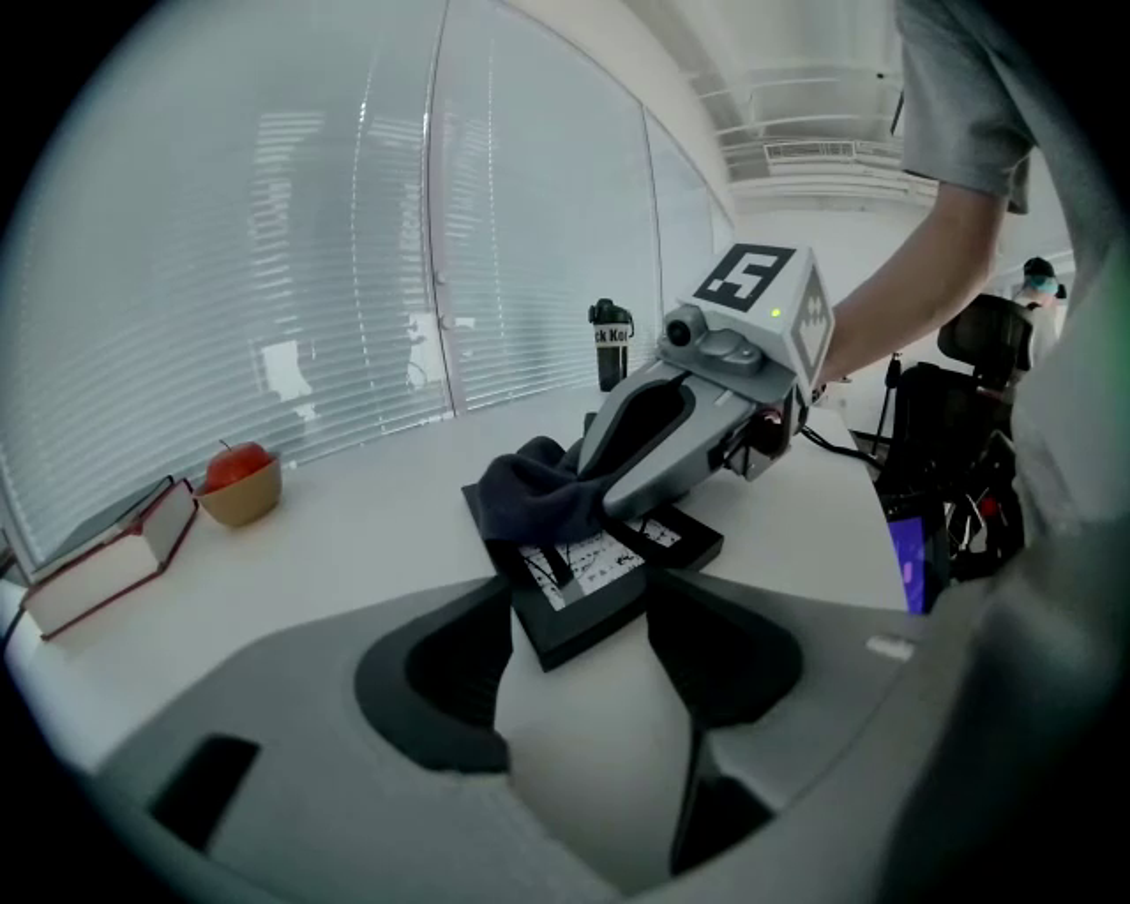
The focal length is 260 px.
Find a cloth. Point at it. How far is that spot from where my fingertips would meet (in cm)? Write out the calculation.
Where the fingertips would meet: at (586, 572), depth ≈ 11.0 cm
Cloth: at (532, 497), depth ≈ 14.8 cm
Ahead = object depth − fingertip depth = 14.8 − 11.0 = 3.8 cm
Right of the fingertips ≈ -2.8 cm
Down from the fingertips ≈ -2.7 cm
Straight-line distance = √(ahead² + right² + down²) = √(3.8² + (-2.8)² + (-2.7)²) = 5.4 cm
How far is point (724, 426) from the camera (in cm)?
12.7
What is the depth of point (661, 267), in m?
0.955
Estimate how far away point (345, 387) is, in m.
0.387
